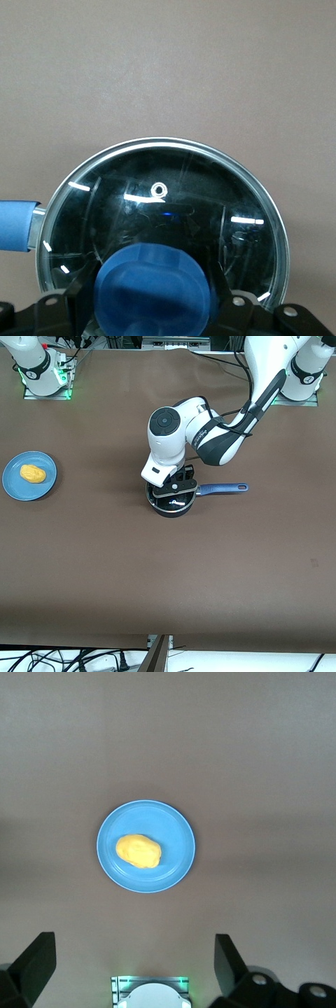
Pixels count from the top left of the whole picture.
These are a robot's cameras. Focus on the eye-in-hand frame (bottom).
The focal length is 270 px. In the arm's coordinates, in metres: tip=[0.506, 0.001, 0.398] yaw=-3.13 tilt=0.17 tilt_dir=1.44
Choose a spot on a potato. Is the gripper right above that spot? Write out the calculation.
Potato: pixel (138, 850)
Where the gripper would land: (152, 815)
Gap right in the image ≈ -0.027 m
Gap up in the image ≈ -0.061 m
Image right, in the arm's axes = (cos(yaw), sin(yaw)) = (cos(-3.13), sin(-3.13)) = (-1.000, -0.012)
Image up, in the arm's axes = (-sin(yaw), cos(yaw)) = (0.012, -1.000)
Move = gap right × image right + gap up × image up = -0.027 × (-1.000, -0.012) + (-0.061) × (0.012, -1.000) = (0.026, 0.061) m
New position = tip + move = (0.506, 0.001) + (0.026, 0.061) = (0.532, 0.062) m
Length of the move = √(0.026² + 0.061²) = 0.066 m
Lined up (within 0.02 m)? 0.066 ≥ 0.02, so no
